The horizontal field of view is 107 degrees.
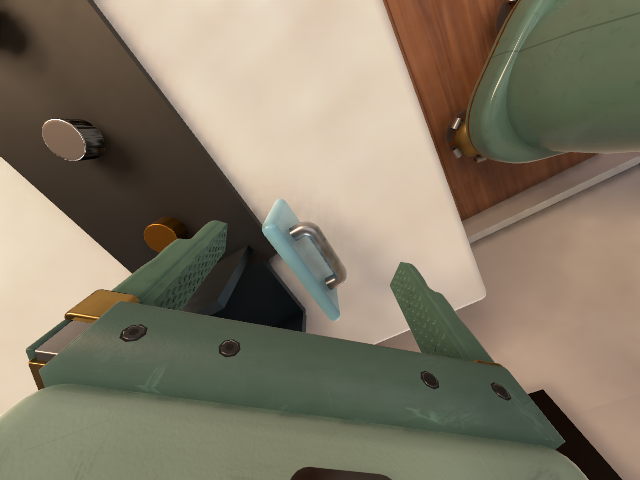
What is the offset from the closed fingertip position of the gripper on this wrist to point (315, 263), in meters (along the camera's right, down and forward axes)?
(0.000, 0.007, 0.023)

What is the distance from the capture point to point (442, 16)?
74.2cm

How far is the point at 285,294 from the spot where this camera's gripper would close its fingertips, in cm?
11.6

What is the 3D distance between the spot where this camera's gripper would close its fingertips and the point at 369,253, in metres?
0.105

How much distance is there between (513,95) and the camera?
0.591 metres

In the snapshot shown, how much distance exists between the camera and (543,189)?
3.058ft

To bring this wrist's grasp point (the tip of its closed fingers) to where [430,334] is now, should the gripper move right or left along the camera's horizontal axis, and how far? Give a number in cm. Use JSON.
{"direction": "right", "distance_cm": 5.5}

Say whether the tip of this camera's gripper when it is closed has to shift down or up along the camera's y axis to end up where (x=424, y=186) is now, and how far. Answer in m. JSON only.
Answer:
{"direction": "up", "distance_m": 0.059}

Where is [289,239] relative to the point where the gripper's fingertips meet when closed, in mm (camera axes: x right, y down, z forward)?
(-16, -11, -4)

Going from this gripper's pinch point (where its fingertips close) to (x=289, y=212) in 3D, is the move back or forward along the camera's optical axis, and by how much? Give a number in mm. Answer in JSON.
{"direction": "forward", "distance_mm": 27}

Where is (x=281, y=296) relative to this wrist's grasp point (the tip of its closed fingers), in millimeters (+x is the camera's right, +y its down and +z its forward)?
(-38, 50, 101)

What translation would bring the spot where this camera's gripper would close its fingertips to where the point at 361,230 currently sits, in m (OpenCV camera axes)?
(0.044, -0.020, 0.079)

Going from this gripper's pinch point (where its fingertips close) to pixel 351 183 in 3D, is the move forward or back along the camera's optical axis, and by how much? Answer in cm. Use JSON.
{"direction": "forward", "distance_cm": 5.9}

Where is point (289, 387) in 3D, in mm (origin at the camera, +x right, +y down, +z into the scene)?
(-6, 31, 50)

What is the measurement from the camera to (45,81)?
6.63 inches

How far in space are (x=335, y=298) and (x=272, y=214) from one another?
0.256ft

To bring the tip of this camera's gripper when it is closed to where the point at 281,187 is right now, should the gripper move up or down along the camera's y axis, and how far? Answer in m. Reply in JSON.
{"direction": "up", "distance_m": 0.058}

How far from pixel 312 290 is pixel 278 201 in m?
0.072

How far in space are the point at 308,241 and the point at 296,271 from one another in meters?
0.043

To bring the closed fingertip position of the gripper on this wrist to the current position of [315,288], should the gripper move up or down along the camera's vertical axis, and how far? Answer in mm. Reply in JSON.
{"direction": "down", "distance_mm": 22}
